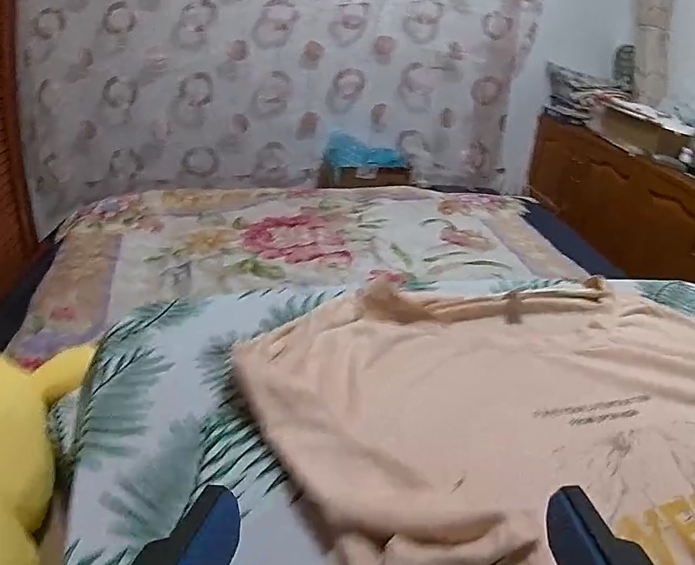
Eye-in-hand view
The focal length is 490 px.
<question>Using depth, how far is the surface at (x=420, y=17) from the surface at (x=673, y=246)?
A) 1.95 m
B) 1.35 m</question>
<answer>B</answer>
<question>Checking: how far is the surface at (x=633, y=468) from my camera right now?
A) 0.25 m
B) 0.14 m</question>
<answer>A</answer>
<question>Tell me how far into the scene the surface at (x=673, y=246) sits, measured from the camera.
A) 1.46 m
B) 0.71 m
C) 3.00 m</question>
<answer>A</answer>
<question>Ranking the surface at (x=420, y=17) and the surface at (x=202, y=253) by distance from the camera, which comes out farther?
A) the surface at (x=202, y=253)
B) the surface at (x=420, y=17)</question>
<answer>B</answer>
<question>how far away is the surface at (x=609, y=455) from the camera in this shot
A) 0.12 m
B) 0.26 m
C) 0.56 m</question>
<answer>B</answer>
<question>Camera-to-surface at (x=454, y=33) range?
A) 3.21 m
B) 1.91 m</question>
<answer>B</answer>
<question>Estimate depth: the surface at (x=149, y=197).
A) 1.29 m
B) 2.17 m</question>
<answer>A</answer>
